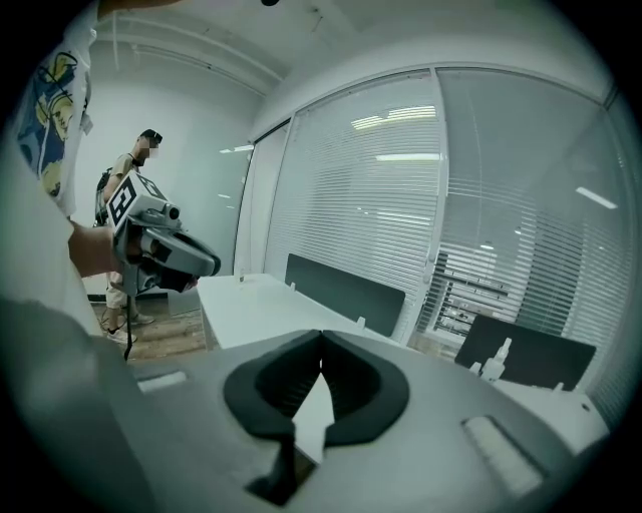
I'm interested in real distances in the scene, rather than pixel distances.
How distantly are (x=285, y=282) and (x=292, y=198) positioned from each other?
68.6cm

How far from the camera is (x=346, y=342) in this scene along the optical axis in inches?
3.36

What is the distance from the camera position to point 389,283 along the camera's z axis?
0.711 meters

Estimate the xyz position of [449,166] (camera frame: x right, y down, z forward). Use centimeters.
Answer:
(59.1, -41.2, 51.9)

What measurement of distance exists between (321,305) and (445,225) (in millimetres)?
820

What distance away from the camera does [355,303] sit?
0.801m

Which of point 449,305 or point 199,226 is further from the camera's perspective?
point 199,226

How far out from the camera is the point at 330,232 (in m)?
0.949

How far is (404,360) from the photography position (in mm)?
63

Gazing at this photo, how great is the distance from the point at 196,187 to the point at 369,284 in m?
2.437

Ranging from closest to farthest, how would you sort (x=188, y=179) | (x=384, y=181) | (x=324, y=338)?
(x=324, y=338) → (x=384, y=181) → (x=188, y=179)

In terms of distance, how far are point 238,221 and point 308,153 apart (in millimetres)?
1589

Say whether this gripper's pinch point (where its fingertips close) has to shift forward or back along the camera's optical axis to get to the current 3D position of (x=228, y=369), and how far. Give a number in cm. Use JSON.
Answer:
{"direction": "back", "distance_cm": 5.5}

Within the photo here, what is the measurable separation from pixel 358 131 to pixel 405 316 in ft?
3.682

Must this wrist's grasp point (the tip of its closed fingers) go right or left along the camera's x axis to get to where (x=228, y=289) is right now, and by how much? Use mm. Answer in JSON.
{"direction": "left", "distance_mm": 730}

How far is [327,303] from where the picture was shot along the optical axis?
0.925m

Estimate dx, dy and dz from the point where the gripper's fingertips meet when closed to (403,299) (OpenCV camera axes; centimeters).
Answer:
(38.7, 15.2, 53.8)

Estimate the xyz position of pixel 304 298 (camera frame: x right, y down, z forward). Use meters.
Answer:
(-0.129, 0.309, 1.066)

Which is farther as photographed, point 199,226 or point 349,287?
point 199,226

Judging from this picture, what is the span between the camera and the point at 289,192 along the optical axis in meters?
1.221

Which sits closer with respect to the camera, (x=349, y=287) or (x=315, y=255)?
(x=349, y=287)

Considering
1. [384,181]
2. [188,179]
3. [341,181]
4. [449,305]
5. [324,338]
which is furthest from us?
[188,179]

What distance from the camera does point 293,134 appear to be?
1.232 metres

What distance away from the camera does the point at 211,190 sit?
178.3cm

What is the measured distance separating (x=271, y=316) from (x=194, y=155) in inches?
93.44

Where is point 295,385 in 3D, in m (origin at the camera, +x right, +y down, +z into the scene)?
(-0.016, 0.079, 0.075)

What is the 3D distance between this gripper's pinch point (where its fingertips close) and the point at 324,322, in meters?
0.852
